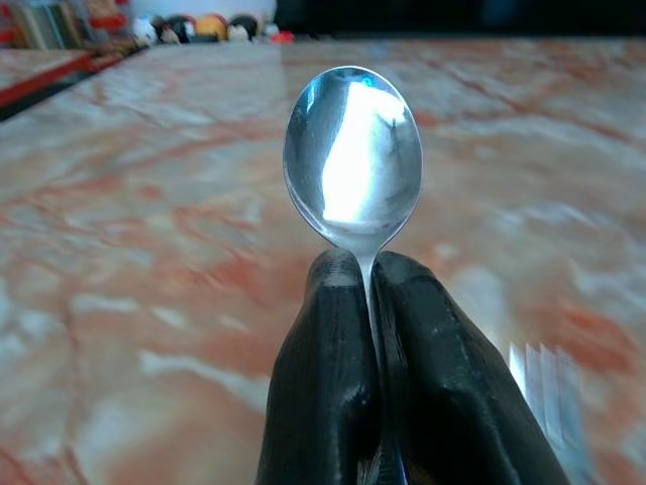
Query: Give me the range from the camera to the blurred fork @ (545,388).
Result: 16.0 centimetres.
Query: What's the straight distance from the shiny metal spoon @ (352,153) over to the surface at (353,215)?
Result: 1.8 centimetres.
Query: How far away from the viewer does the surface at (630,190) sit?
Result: 27.7 centimetres.
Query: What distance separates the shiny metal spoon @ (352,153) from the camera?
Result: 11.7 centimetres.
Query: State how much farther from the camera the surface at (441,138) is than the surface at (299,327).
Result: 28.3 centimetres.
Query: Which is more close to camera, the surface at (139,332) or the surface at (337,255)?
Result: The surface at (337,255).
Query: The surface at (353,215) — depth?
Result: 11.4 centimetres.
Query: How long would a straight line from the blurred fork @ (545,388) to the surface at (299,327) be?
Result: 13.6 centimetres.
